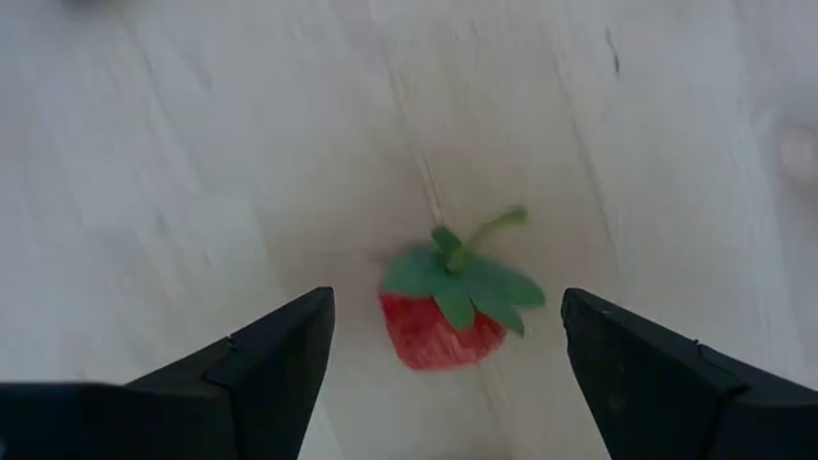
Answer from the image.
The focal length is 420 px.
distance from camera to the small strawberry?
Around 100 millimeters
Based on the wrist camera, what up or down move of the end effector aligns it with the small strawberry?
Up 8 millimeters
